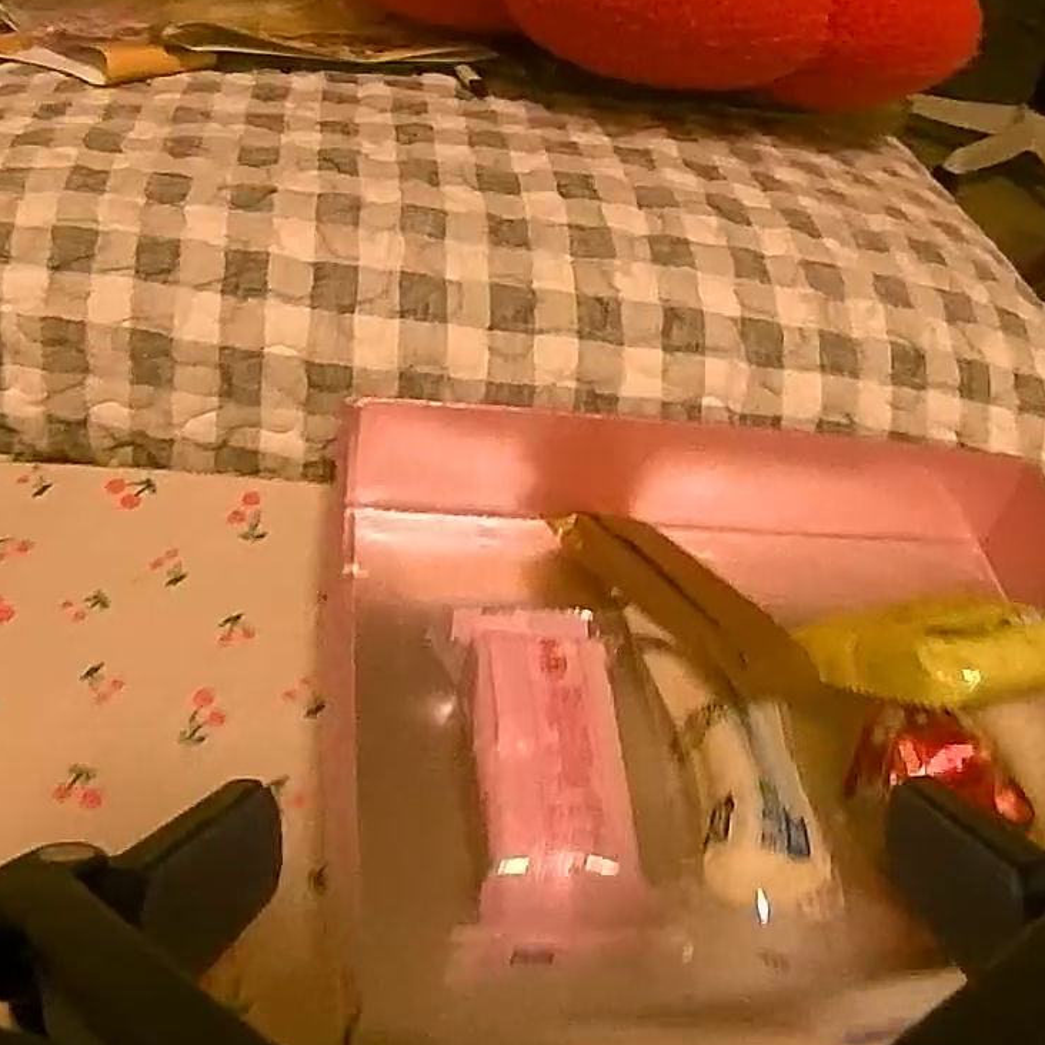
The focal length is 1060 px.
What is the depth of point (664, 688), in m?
0.29
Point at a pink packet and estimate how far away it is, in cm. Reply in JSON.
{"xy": [547, 744], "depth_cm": 26.0}
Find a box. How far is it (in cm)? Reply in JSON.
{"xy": [817, 524], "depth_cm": 38.3}
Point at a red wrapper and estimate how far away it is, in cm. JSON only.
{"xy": [904, 744], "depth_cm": 27.1}
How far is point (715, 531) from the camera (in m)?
0.38
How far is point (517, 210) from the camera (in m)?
0.38
